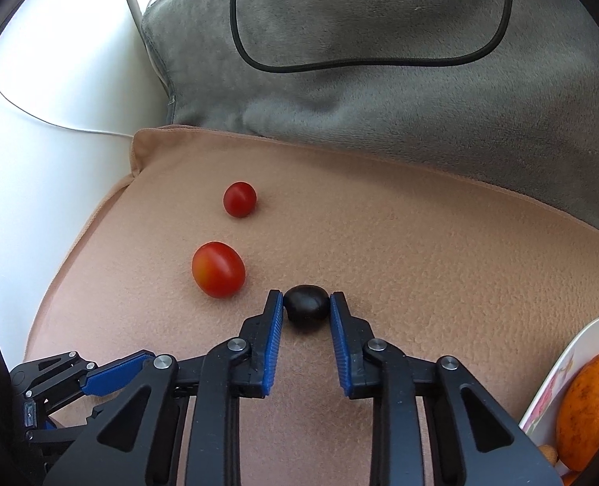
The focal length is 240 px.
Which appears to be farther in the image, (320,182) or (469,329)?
(320,182)

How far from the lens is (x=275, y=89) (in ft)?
0.569

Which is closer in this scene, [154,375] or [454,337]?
[154,375]

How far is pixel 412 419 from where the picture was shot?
0.046m

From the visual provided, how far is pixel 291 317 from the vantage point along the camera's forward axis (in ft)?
0.392

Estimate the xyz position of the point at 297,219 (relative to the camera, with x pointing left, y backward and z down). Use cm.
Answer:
(0.2, -16.5, -1.6)

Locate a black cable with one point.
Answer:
(340, 63)

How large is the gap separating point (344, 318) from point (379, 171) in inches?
4.75

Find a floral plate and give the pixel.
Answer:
(558, 365)

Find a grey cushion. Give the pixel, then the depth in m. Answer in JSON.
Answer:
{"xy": [380, 106], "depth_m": 0.128}

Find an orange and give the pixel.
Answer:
(589,406)

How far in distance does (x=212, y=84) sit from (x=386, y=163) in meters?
0.191

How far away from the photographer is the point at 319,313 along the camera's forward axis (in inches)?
4.56

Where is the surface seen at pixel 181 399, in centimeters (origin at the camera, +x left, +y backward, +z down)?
(4.1, -6.4, 5.4)

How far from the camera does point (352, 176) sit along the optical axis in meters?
0.175

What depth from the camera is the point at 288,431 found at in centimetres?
9.3

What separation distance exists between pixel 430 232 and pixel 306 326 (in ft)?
0.305

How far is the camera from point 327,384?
10.4cm

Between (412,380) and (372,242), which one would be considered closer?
(412,380)

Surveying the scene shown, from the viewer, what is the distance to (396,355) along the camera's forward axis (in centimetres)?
7.3

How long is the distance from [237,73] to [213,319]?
8.05 inches
